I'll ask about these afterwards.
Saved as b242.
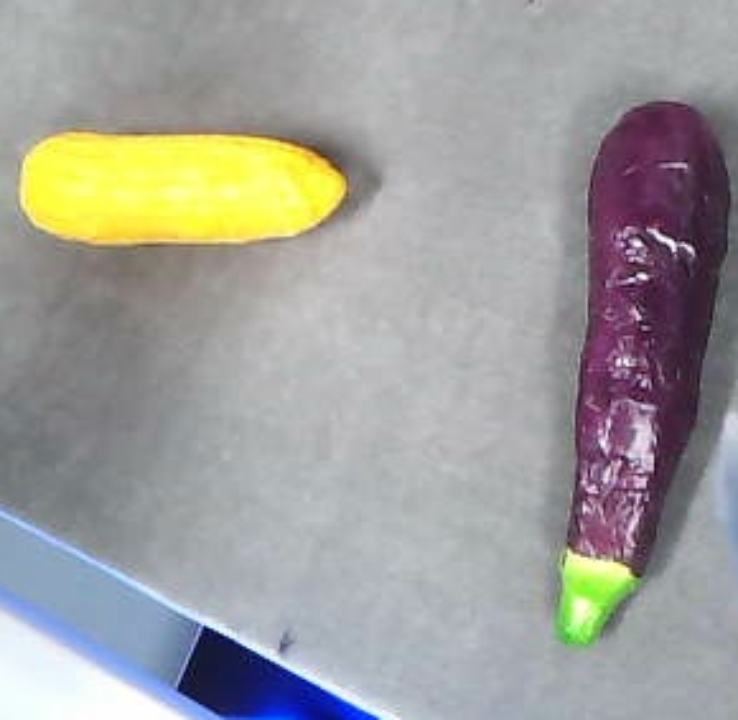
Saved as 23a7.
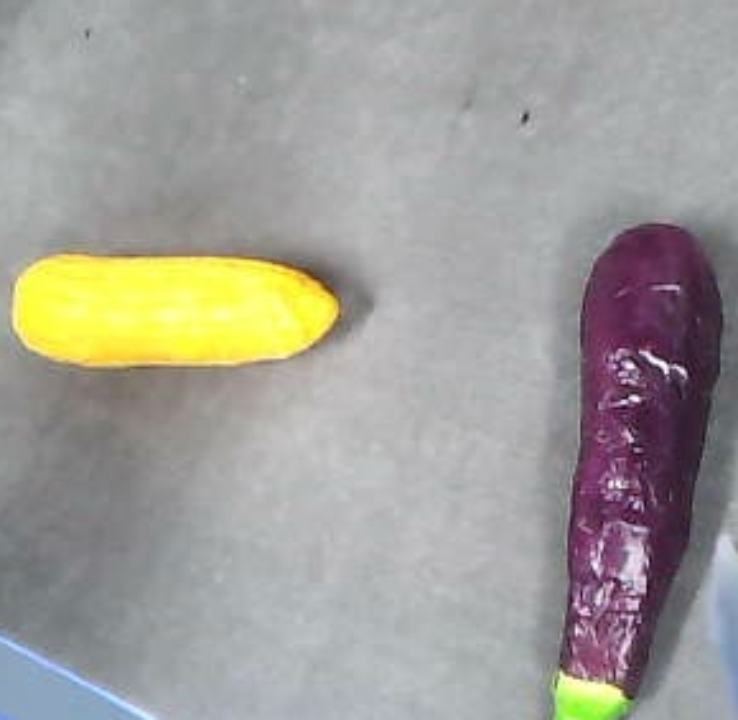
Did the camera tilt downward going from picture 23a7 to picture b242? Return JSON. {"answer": "yes"}
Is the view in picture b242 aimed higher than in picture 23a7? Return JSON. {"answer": "no"}
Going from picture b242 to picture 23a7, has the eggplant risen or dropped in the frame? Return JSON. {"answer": "dropped"}
